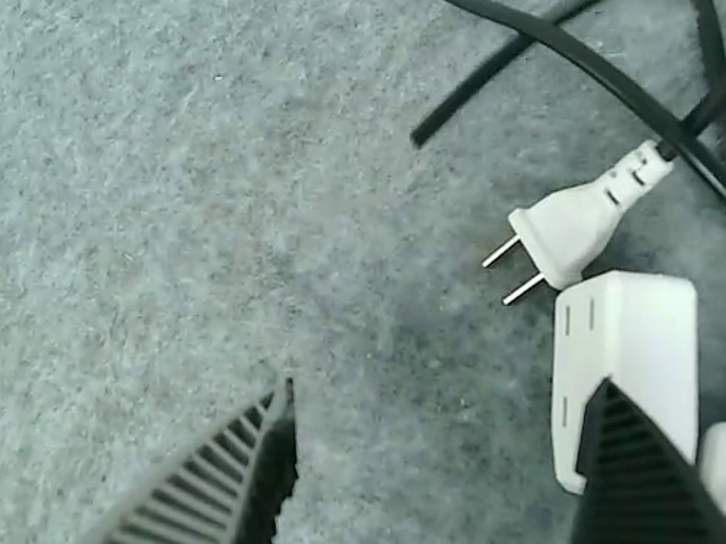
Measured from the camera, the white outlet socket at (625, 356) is 132 millimeters away.
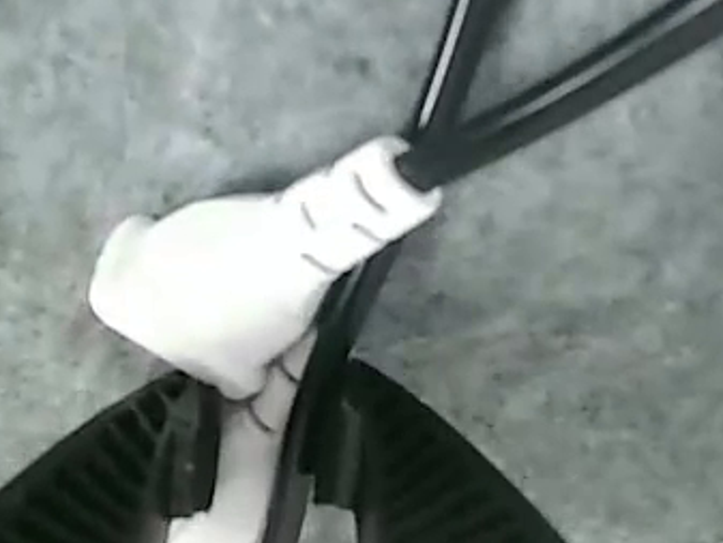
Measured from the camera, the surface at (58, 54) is 102 millimeters away.
